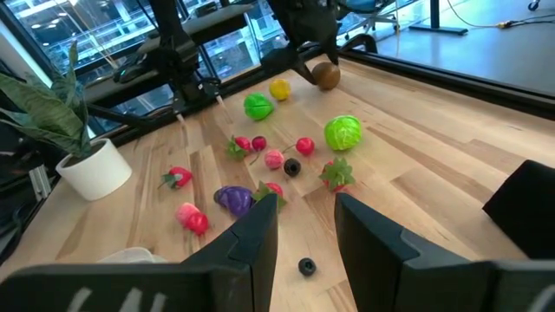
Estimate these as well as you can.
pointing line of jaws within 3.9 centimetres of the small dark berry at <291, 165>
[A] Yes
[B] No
B

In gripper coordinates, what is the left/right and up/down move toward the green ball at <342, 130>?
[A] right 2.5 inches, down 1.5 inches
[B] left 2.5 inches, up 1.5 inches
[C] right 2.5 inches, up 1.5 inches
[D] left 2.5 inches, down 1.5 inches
A

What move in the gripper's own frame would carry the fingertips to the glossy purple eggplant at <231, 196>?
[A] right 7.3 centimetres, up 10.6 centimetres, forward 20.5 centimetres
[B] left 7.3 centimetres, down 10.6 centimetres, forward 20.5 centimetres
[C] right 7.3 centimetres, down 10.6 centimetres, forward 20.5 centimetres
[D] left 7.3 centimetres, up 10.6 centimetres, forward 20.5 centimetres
B

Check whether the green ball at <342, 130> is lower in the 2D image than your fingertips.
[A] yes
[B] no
B

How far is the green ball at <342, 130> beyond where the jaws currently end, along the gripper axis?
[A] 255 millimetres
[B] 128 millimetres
A

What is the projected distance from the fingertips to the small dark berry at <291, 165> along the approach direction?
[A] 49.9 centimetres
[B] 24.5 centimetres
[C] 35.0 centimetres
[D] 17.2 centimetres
B

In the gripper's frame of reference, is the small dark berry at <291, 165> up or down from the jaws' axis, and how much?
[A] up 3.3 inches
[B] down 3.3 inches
B

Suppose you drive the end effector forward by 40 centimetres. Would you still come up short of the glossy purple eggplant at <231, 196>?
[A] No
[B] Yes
A

